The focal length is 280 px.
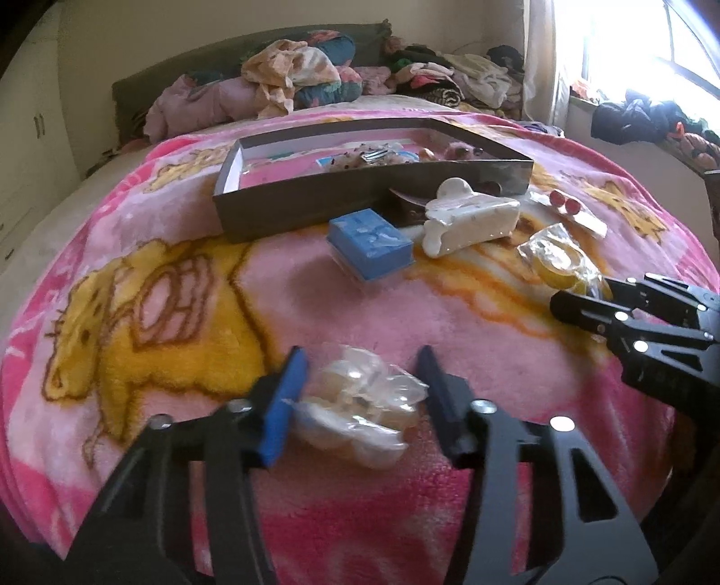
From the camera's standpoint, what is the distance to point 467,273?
15.3 centimetres

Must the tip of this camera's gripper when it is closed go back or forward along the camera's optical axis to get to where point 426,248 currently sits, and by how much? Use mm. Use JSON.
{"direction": "forward", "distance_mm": 32}

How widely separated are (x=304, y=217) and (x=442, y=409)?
0.16 m

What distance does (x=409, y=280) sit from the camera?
0.15 m

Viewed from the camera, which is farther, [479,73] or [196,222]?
[479,73]

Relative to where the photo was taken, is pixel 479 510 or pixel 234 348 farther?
pixel 234 348

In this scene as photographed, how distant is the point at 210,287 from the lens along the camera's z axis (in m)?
0.15

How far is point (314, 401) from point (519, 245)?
6.20 inches

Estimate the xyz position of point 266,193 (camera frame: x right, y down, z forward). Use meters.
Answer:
(-0.062, -0.062, 0.172)

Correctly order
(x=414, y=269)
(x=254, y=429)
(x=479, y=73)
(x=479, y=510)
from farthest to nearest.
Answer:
(x=479, y=73) → (x=414, y=269) → (x=254, y=429) → (x=479, y=510)

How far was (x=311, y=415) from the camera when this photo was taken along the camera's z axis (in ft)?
0.27

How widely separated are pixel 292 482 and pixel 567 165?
56.7 centimetres

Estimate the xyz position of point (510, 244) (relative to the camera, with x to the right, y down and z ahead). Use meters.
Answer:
(0.106, -0.029, 0.171)

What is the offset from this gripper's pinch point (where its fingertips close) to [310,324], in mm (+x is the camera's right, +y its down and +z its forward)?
(-23, -16, 1)

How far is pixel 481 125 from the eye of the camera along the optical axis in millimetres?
578

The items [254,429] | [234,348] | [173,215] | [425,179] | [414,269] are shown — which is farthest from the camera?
[173,215]

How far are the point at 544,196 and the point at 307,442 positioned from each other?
28.3 cm

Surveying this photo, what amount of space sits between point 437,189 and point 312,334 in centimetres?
15.6

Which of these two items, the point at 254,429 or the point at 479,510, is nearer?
the point at 479,510

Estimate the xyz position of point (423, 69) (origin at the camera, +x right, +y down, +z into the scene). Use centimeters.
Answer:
(38.7, -130.1, 125.3)

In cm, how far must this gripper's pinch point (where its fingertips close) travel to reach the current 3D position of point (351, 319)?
1.9

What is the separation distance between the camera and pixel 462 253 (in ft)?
0.54

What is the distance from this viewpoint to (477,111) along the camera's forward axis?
4.455 ft

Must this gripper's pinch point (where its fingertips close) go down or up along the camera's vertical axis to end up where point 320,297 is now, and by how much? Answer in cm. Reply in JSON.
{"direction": "up", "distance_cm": 2.9}

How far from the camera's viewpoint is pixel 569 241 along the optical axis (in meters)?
0.15

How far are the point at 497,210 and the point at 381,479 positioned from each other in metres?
0.16

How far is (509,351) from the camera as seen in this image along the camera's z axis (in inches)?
4.58
